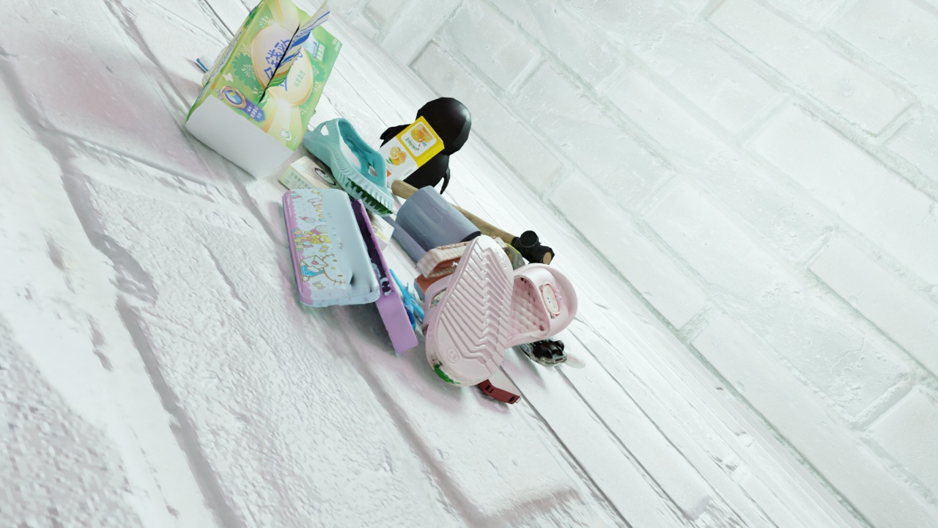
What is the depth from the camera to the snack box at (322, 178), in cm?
84.0
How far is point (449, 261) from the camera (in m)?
0.835
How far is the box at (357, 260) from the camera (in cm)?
69.2
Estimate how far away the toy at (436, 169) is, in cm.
123.1
